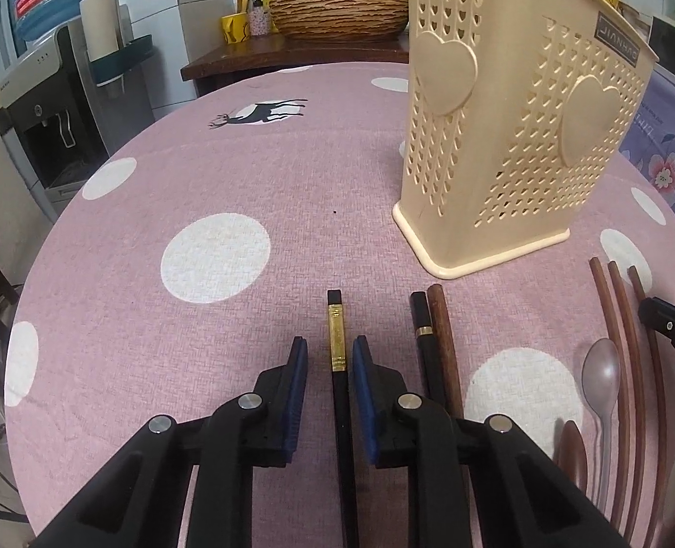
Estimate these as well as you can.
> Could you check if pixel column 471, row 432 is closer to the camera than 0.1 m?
Yes.
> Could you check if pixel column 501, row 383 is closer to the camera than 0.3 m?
Yes.
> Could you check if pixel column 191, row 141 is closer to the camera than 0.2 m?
No.
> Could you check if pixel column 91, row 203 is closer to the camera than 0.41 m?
Yes.
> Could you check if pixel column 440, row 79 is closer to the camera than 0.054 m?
No.
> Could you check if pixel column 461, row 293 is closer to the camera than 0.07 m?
No.
